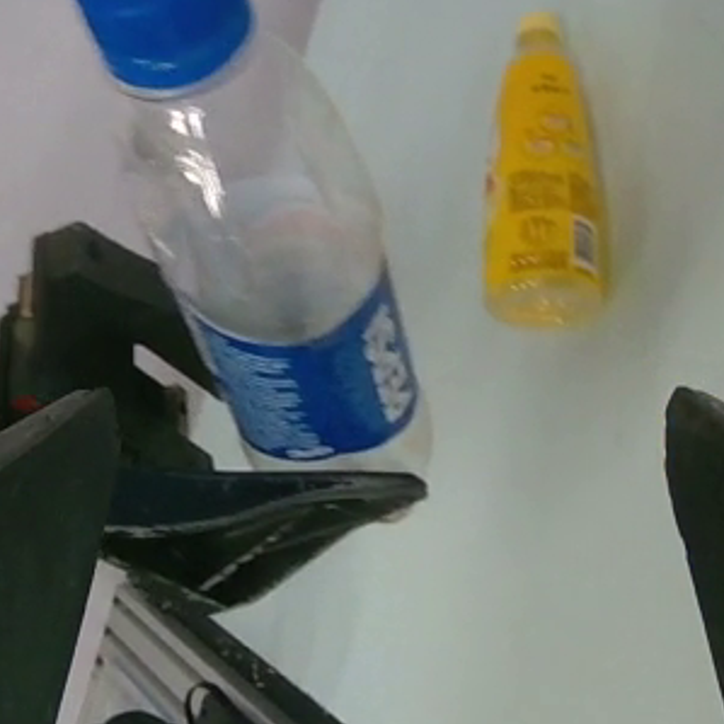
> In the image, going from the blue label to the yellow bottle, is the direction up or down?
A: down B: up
B
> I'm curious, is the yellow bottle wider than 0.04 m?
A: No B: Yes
B
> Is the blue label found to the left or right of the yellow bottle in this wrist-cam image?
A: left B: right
A
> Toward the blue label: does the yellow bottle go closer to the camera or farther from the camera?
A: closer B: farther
A
